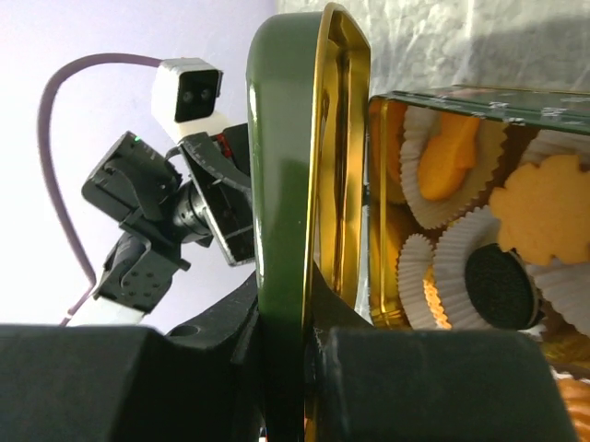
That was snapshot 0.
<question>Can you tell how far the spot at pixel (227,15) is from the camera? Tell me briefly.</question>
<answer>Depth: 584mm.</answer>
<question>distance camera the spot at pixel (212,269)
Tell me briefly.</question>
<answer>Roughly 763mm.</answer>
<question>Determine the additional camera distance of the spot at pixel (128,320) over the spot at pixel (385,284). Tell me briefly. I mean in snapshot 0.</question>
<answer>109mm behind.</answer>
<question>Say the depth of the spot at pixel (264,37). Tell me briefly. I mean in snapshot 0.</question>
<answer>Close to 85mm.</answer>
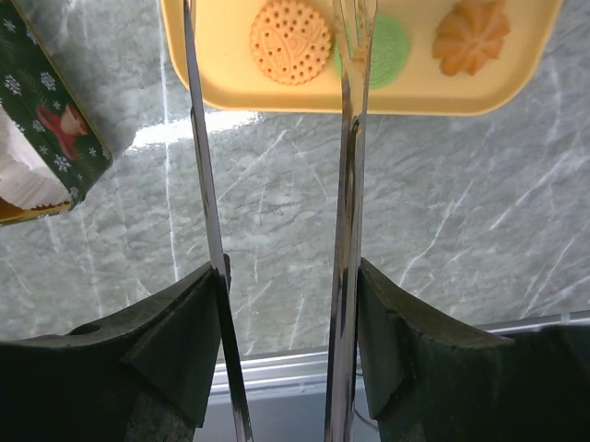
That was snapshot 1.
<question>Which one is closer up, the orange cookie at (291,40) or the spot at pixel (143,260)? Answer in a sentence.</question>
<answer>That's the orange cookie at (291,40).</answer>
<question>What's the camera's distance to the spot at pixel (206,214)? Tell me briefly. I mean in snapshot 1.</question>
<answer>Close to 302mm.</answer>
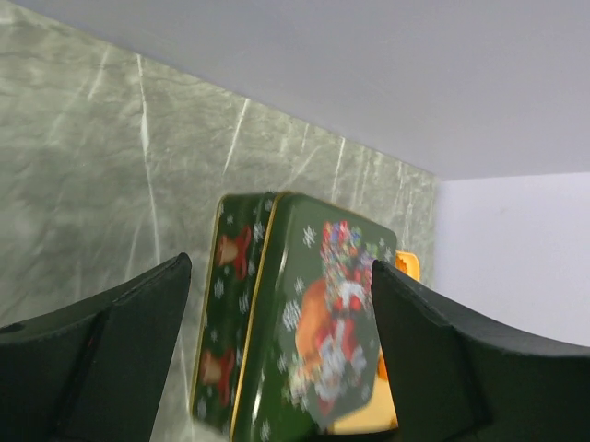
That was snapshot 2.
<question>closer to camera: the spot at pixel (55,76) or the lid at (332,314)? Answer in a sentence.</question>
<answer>That would be the spot at pixel (55,76).</answer>
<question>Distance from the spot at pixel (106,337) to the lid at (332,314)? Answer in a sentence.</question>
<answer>It's about 208mm.</answer>
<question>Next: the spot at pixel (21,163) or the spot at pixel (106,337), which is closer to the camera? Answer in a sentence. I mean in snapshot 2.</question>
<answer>Pretty sure it's the spot at pixel (106,337).</answer>
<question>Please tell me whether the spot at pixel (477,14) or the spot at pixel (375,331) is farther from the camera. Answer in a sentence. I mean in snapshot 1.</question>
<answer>The spot at pixel (477,14), it's more distant.</answer>
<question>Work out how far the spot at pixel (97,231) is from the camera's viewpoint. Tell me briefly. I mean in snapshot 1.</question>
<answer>Roughly 316mm from the viewpoint.</answer>
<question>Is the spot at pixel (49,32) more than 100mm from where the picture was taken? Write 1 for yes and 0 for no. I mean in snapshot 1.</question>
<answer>1</answer>
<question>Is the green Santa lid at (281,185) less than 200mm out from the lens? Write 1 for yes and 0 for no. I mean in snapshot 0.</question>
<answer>1</answer>
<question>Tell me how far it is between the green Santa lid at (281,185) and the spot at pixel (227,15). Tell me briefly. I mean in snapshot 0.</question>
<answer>Looks like 608mm.</answer>
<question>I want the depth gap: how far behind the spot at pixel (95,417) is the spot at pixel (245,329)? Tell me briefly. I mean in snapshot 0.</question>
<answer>Just about 49mm.</answer>
